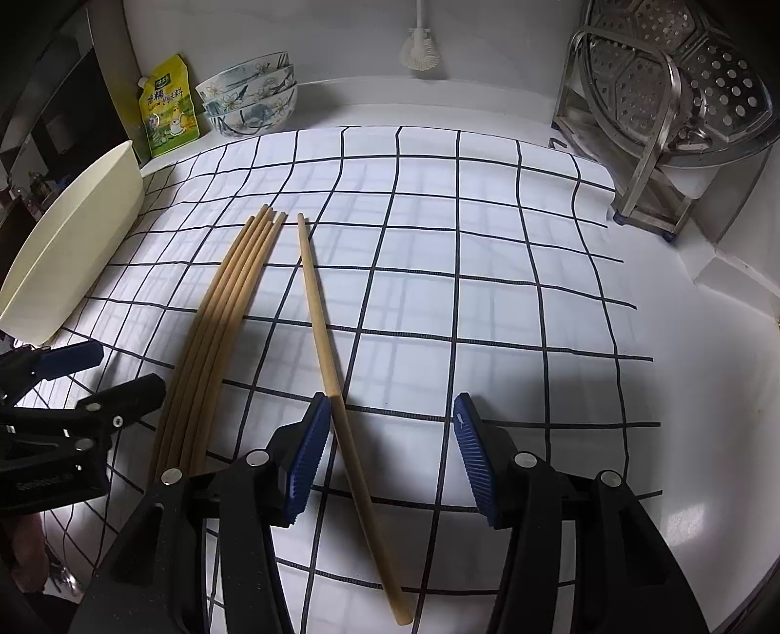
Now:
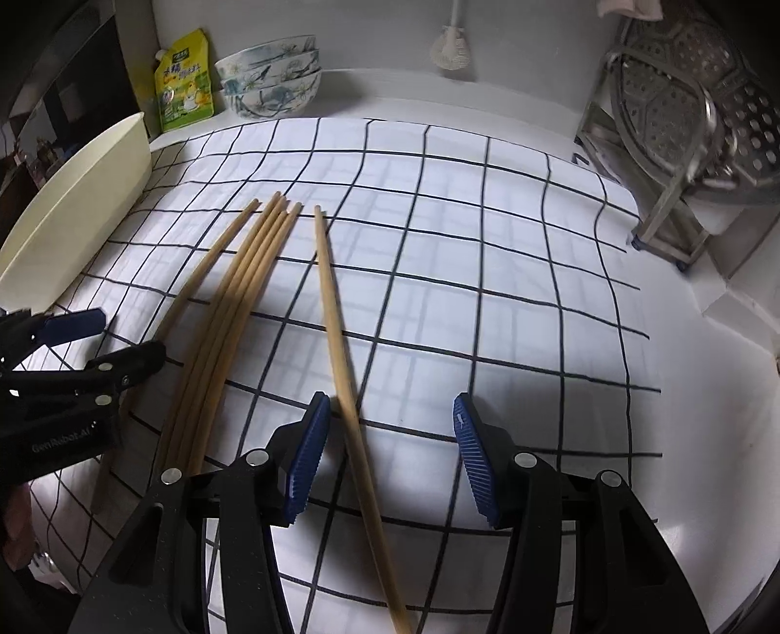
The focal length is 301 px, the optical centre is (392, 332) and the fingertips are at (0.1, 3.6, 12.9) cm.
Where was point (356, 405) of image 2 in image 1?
[342, 392]
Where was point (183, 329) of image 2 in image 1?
[182, 338]
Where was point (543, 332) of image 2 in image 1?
[522, 310]
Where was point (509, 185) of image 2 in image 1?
[483, 174]
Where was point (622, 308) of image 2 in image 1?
[605, 281]
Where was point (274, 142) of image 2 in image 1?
[258, 158]
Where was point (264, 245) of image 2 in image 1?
[253, 254]
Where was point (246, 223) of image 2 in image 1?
[236, 236]
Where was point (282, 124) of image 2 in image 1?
[263, 140]
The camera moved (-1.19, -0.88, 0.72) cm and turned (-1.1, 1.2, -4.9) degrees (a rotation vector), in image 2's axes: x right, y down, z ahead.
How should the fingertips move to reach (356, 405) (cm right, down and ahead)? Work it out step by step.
Same point in image 1: (342, 392)
Lens distortion: small
With the camera's turn undone = (342, 392) rotated by (1.1, -1.2, 4.9) degrees = (331, 381)
Disparity in x = 331 − 356 = -25 px
Pixels from centre = 331 − 392 = -61 px
Depth = (focal length × move right − pixels from centre × move ahead) / disparity = (301 × (-1.19) − (-61) × 0.72) / (-25) = (-358.19 − (-43.92)) / (-25) = -314.27 / (-25) = 12.6 cm
Right of the camera = (x − centre x) × depth / focal length = (356 − 392) × 12.6 / 301 = -1.5 cm
Down from the camera = (y − centre y) × depth / focal length = (405 − 332) × 12.6 / 301 = 3.1 cm
Offset = (right, down, depth) − fingertips = (-1.5, 3.1, 12.6) − (0.1, 3.6, 12.9) = (-1.6, -0.5, -0.3) cm
Would the fingertips close on that exact spot? yes
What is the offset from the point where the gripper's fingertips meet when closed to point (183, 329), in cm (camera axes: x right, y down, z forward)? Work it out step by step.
Same point in image 1: (182, 338)
Lens distortion: too large to triangulate
Depth ≈ 14.1 cm
Right of the camera ≈ -11.9 cm
Down from the camera ≈ -0.2 cm
Offset = (right, down, depth) − fingertips = (-11.9, -0.2, 14.1) − (0.1, 3.6, 12.9) = (-12.0, -3.8, 1.2) cm
Would the fingertips close on that exact spot? no
